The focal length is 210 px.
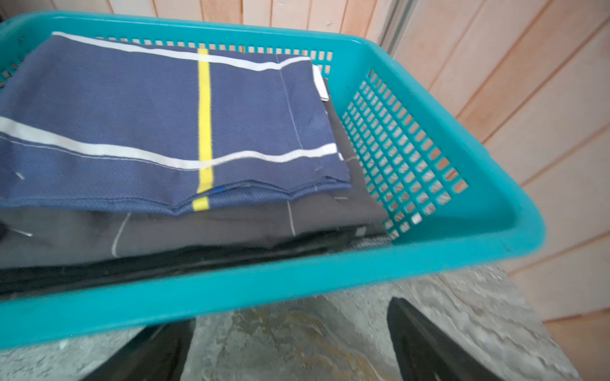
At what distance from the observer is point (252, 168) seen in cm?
15.2

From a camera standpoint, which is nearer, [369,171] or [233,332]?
[233,332]

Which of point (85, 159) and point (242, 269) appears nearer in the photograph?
point (242, 269)

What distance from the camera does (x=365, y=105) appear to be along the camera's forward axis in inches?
10.09

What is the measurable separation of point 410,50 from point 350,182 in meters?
0.363

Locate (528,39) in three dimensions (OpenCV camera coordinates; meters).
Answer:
(0.260, -0.156, 0.239)

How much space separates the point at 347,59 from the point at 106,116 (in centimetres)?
24.2

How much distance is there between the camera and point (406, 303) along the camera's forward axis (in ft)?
0.304

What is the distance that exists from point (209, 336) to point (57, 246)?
0.107 meters

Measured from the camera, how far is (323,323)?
173 millimetres

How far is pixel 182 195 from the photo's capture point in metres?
0.134

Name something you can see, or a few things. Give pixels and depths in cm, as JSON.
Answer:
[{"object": "basket", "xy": [264, 283], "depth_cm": 8.2}, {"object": "grey folded cloth", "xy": [230, 227], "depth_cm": 13.7}, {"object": "folded pillowcase", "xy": [171, 125], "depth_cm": 16.0}]

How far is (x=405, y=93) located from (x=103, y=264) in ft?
0.859

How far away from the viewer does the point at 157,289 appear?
0.075 metres

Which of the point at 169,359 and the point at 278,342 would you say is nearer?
the point at 169,359

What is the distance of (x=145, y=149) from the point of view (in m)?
0.144

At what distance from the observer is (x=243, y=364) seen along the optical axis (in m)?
0.152

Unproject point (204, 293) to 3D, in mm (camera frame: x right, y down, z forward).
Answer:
(-33, 35, 77)
